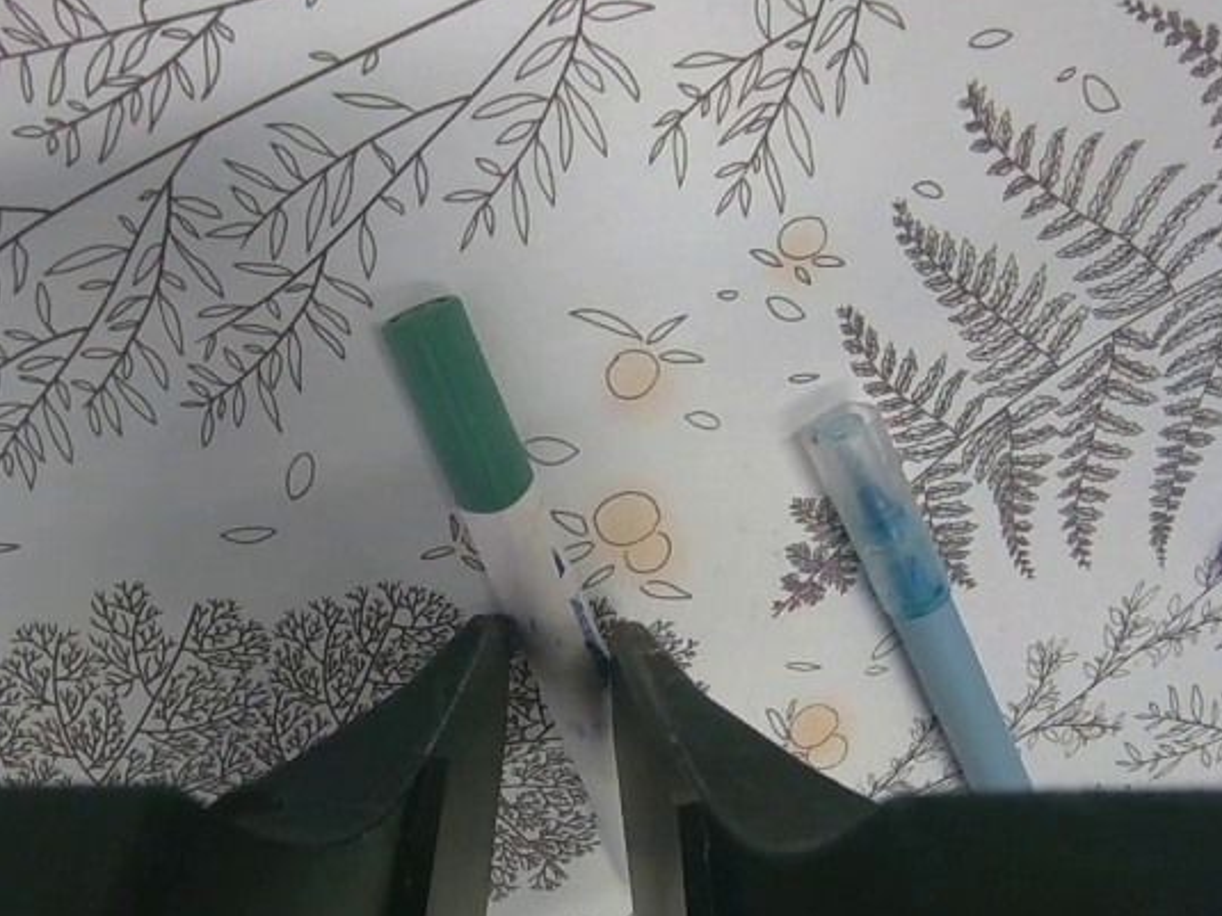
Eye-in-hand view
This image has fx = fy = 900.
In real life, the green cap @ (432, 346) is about 3 cm long.
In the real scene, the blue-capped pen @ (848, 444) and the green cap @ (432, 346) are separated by 7 cm, point to point.
